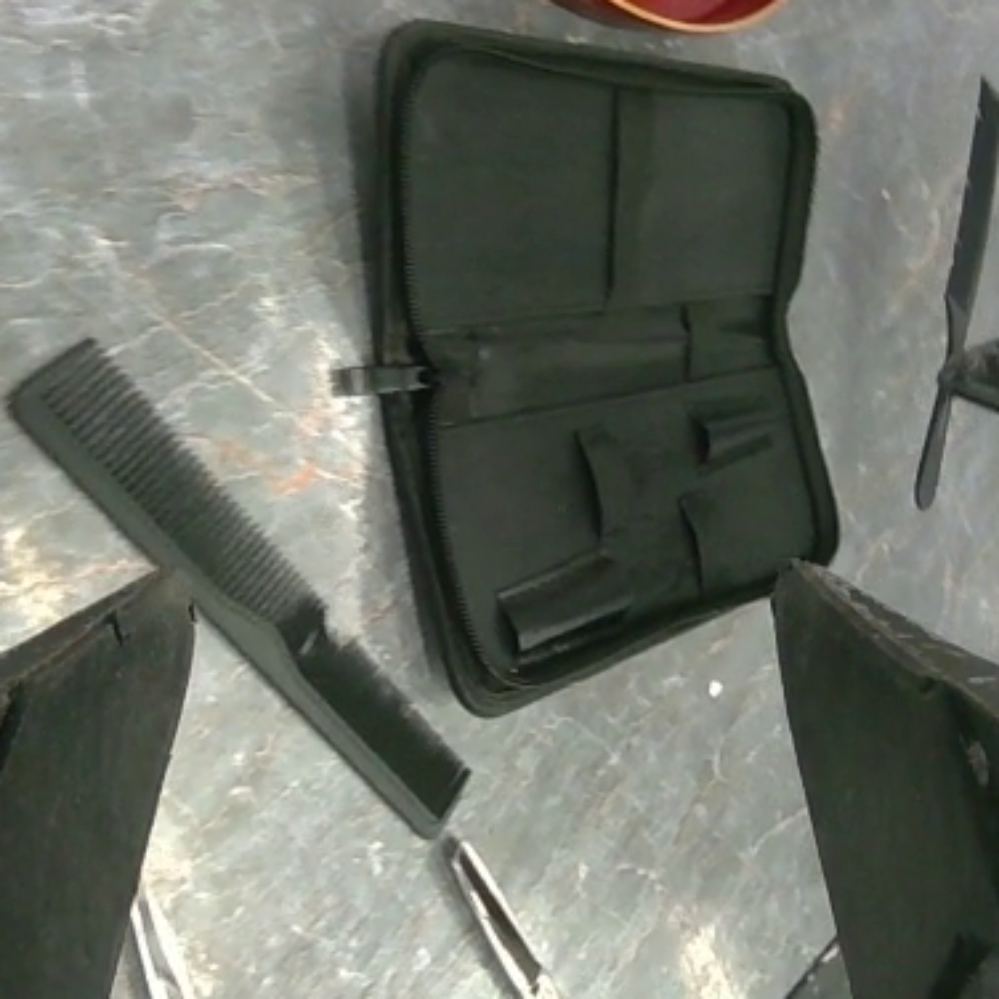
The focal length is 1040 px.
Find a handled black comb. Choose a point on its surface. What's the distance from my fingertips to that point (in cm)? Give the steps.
Where the fingertips would meet: pixel (481, 588), depth ≈ 14.9 cm
Handled black comb: pixel (81, 407), depth ≈ 25.9 cm
Forward = object depth - fingertip depth = 25.9 - 14.9 = 11.0 cm
Right of the fingertips ≈ -10.1 cm
Down from the fingertips ≈ -3.1 cm
Straight-line distance = √(forward² + right² + down²) = √(11.0² + (-10.1)² + (-3.1)²) = 15.3 cm
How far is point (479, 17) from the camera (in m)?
0.358
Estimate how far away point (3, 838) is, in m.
0.091
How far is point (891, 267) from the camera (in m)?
0.550
